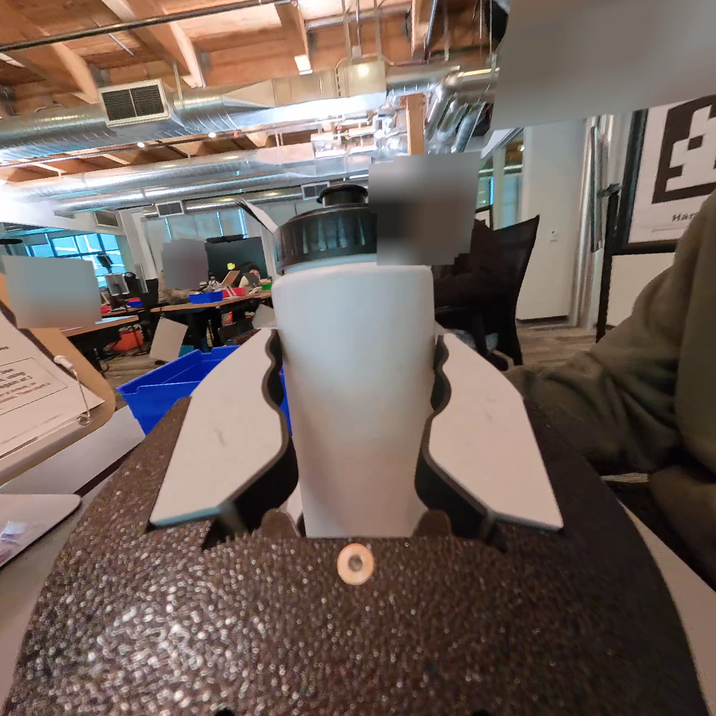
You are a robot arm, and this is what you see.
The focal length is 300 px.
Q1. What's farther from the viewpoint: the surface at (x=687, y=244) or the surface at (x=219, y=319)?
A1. surface at (x=219, y=319)

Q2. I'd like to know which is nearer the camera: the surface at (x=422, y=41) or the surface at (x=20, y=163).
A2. surface at (x=422, y=41)

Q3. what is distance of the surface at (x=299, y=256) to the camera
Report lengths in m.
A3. 0.11

